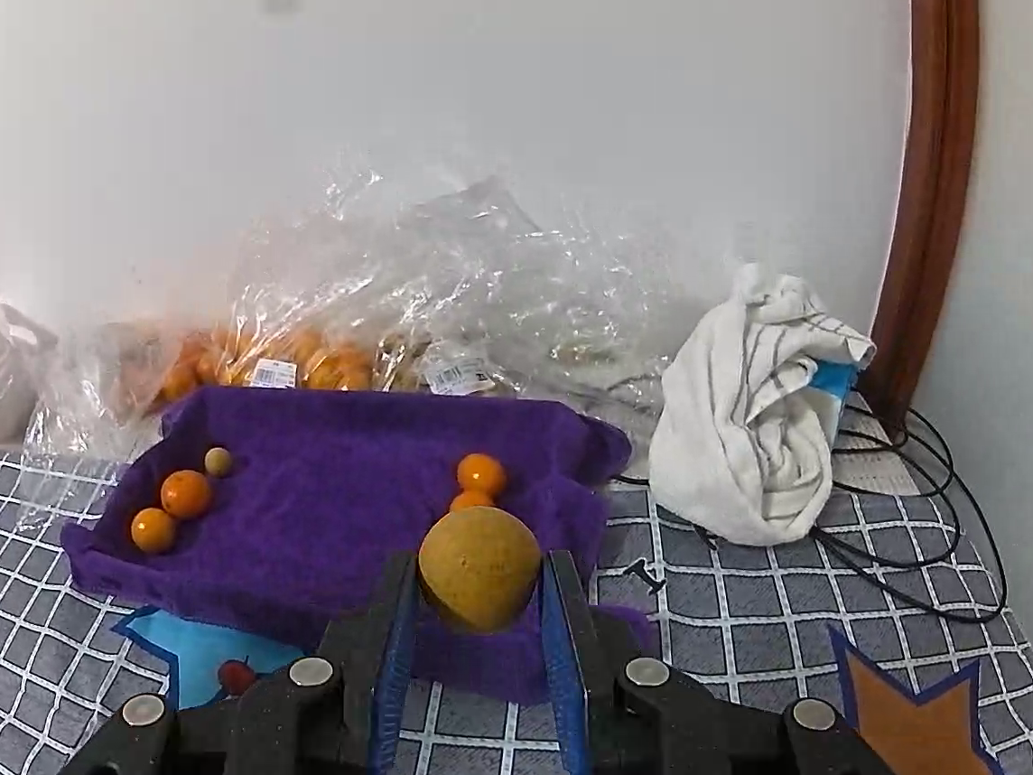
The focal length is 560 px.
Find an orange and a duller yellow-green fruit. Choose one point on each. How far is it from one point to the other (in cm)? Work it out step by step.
Orange: at (479, 472), depth ≈ 37.9 cm
Duller yellow-green fruit: at (479, 558), depth ≈ 11.2 cm
Difference in the image plane ≈ 0.5 cm
Depth difference = 37.9 − 11.2 = 26.7 cm
Straight-line distance = √(difference in the image plane² + depth difference²) = √(0.5² + 26.7²) = 26.7 cm
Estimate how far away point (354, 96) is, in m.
0.45
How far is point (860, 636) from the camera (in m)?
0.27
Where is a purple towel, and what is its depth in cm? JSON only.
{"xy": [339, 480], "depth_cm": 41.8}
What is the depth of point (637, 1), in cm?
36.5
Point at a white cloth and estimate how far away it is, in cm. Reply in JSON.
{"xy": [740, 443], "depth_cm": 32.0}
